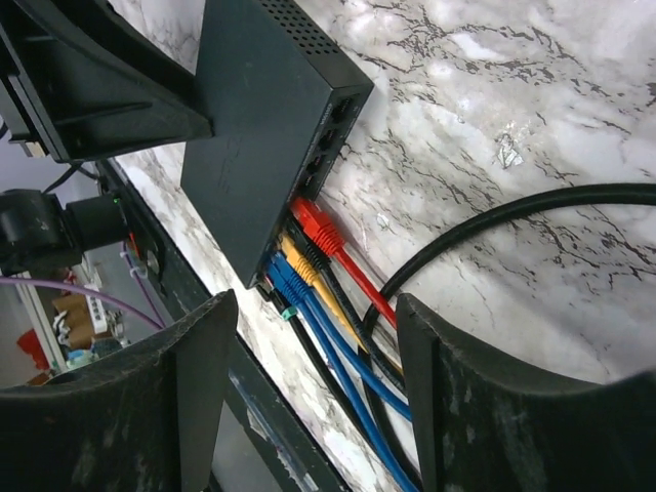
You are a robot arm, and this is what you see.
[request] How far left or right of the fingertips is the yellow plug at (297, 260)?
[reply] 13 millimeters left
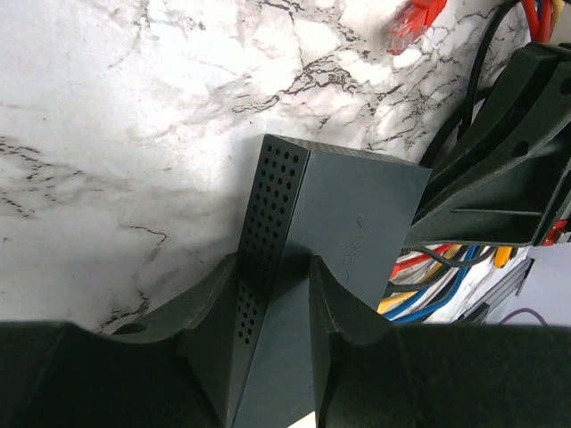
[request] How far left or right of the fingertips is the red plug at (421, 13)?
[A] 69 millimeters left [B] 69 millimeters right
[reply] B
